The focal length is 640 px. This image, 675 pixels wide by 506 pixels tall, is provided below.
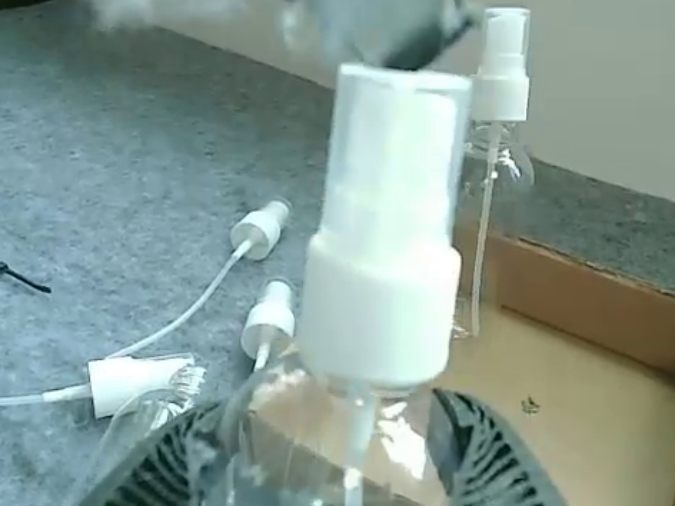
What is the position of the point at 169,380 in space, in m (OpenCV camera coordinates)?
(-0.067, 0.051, 0.256)

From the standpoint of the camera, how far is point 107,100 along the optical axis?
50.7 centimetres

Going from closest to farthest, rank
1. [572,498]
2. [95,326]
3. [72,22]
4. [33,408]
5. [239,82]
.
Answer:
[572,498] < [33,408] < [95,326] < [239,82] < [72,22]

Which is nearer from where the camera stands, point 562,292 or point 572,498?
point 572,498

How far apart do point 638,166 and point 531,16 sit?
0.406 ft

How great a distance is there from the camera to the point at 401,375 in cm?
10.0

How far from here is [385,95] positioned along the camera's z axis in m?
0.09

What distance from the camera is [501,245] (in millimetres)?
291

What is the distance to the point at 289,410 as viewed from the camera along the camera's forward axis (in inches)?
4.14

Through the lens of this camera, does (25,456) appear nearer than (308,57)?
Yes

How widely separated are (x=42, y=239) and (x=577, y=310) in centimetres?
28.3

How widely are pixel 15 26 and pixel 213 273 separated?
0.43 metres

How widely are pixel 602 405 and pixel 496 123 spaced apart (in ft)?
0.43

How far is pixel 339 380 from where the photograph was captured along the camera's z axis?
0.10 metres

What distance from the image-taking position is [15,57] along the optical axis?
562mm

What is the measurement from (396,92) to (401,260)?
0.02m

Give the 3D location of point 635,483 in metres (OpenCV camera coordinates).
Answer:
(0.117, 0.091, 0.247)

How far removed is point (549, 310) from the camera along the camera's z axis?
315mm

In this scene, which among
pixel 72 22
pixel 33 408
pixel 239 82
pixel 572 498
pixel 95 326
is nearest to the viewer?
pixel 572 498

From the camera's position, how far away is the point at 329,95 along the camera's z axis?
545 mm

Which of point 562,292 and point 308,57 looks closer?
point 562,292

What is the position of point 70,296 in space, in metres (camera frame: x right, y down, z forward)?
(-0.130, 0.022, 0.320)

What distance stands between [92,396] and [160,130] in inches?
10.06
